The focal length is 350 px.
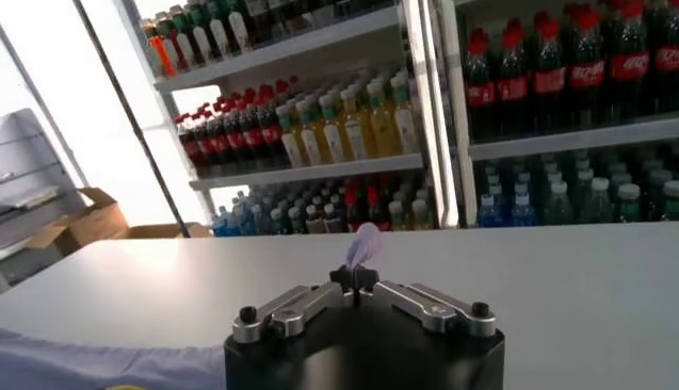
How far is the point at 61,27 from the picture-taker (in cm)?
203.6

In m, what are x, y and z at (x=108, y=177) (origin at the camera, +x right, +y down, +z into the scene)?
(-1.655, -0.126, 2.499)

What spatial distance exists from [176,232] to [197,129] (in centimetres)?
146.7

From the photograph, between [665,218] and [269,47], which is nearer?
[665,218]

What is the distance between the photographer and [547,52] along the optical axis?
73.0 cm

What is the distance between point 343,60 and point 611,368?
3.852ft

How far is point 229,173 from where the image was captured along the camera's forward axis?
3.991ft

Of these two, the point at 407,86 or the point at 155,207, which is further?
the point at 155,207

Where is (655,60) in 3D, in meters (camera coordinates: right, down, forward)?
(0.615, -0.263, 0.670)

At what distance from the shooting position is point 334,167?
3.320ft

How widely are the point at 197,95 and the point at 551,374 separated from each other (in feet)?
6.662

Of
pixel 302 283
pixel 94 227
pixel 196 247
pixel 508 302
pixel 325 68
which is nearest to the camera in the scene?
pixel 508 302

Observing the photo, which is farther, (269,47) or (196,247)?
(269,47)

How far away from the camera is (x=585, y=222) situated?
82.3 cm

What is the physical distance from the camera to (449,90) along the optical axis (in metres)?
0.821

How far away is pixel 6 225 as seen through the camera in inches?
94.56

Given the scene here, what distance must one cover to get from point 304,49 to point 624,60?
724mm

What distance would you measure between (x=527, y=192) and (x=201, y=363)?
855 mm

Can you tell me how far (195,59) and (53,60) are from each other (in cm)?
173.4

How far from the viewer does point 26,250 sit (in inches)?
89.20

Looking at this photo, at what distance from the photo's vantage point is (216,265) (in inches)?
19.74

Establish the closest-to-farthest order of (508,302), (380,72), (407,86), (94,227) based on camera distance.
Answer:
(508,302) < (407,86) < (380,72) < (94,227)

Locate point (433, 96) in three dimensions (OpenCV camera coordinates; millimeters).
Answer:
(198, -209, 736)
